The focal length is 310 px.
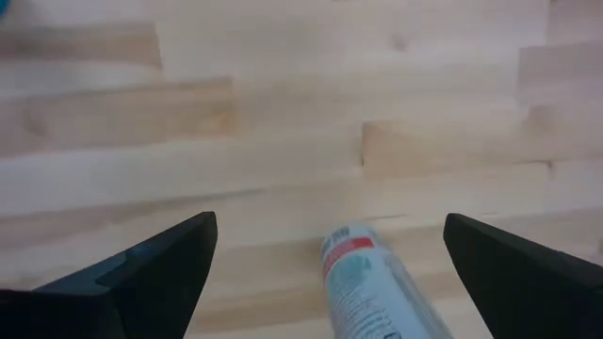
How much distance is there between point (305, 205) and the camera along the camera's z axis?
0.25 metres

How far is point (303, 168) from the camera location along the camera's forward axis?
0.24 m

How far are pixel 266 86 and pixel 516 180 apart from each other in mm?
218

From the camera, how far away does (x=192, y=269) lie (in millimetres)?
87

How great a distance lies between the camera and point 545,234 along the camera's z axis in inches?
10.38

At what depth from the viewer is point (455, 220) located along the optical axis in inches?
4.03

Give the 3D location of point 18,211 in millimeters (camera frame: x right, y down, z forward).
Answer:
(-227, 31, 240)

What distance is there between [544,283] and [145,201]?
251 millimetres

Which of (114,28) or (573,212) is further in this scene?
(573,212)

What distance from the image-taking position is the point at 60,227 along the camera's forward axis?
245 mm

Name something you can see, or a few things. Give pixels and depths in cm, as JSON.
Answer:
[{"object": "can", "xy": [366, 282], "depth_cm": 18.2}]

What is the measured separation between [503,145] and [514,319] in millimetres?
207

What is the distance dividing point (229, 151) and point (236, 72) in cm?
5.8

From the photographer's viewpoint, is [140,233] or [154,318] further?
[140,233]

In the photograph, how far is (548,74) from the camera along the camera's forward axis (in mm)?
233

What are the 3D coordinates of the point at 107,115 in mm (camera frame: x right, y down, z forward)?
(-146, -43, 226)

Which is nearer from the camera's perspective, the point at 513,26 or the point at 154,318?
the point at 154,318

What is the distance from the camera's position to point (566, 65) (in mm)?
232
